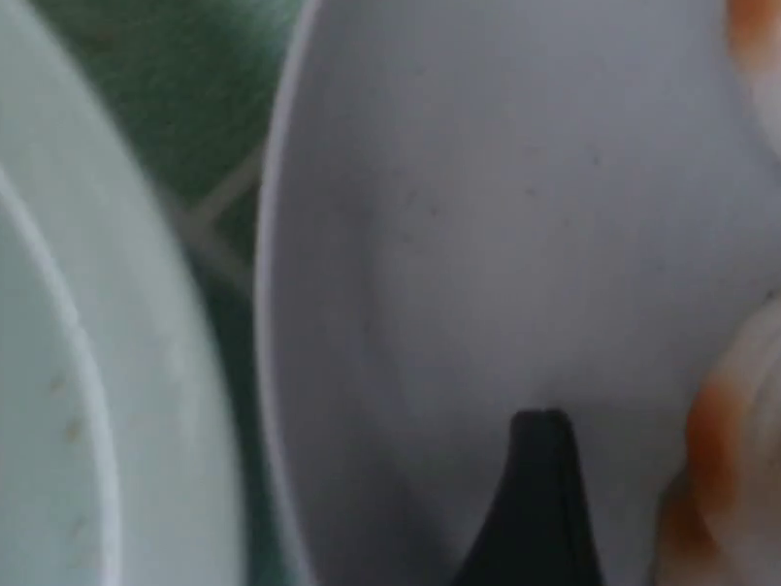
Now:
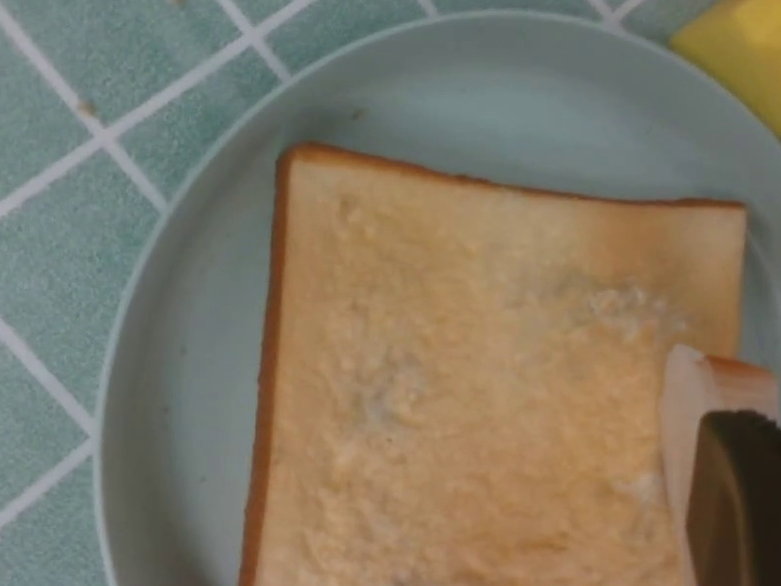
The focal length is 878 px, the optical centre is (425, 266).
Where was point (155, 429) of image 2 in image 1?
out of view
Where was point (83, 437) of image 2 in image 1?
out of view
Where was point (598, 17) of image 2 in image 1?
out of view
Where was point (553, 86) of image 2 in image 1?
out of view
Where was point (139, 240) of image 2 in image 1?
out of view
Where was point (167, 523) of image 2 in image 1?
out of view
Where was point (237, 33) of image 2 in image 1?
out of view
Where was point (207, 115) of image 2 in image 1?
out of view
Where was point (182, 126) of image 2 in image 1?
out of view
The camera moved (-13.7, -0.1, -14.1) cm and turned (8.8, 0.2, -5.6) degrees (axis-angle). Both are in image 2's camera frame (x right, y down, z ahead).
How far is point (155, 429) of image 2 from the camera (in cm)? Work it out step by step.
Match in image 1: out of view, so can't triangulate
Depth by eye: about 18.1 cm
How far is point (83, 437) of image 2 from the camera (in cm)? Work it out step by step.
Match in image 1: out of view, so can't triangulate
Depth by eye: about 18.8 cm
